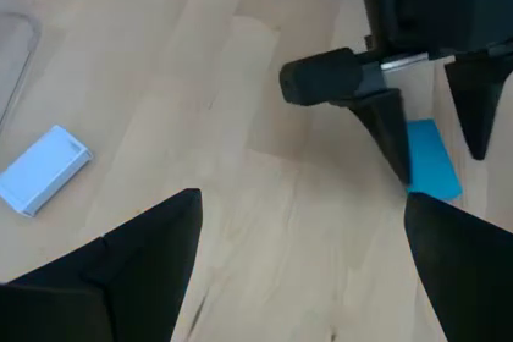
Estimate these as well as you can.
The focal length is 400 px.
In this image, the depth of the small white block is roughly eleven inches.
